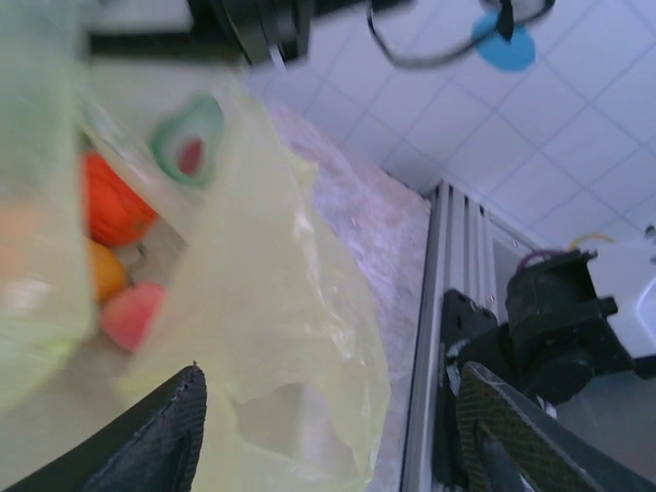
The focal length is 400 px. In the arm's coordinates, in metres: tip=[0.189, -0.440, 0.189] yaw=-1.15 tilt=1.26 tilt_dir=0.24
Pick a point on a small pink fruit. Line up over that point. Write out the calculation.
Small pink fruit: pixel (134, 313)
Where the gripper would land: below the picture
Gap right in the picture ≈ -0.048 m
Gap up in the picture ≈ 0.088 m
Picture right, in the arm's axes = (cos(yaw), sin(yaw)) = (cos(-1.15), sin(-1.15)) = (0.408, -0.913)
Picture up, in the arm's axes = (-sin(yaw), cos(yaw)) = (0.913, 0.408)
Move = gap right · picture right + gap up · picture up = -0.048 · (0.408, -0.913) + 0.088 · (0.913, 0.408) = (0.061, 0.080) m
Goal = tip + move = (0.189, -0.440) + (0.061, 0.080) = (0.250, -0.360) m
Distance to move = √(0.061² + 0.080²) = 0.101 m
Lined up before moving (within 0.02 m)? 0.101 ≥ 0.02, so no
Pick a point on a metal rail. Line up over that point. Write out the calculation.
Metal rail: pixel (436, 309)
Where the gripper would land: below the picture
Gap right in the picture ≈ 0.223 m
Gap up in the picture ≈ 0.193 m
Picture right, in the arm's axes = (cos(yaw), sin(yaw)) = (cos(-1.15), sin(-1.15)) = (0.408, -0.913)
Picture up, in the arm's axes = (-sin(yaw), cos(yaw)) = (0.913, 0.408)
Move = gap right · picture right + gap up · picture up = 0.223 · (0.408, -0.913) + 0.193 · (0.913, 0.408) = (0.267, -0.125) m
Goal = tip + move = (0.189, -0.440) + (0.267, -0.125) = (0.456, -0.565) m
Distance to move = √(0.267² + (-0.125)²) = 0.295 m
Lined up before moving (within 0.02 m)? 0.295 ≥ 0.02, so no
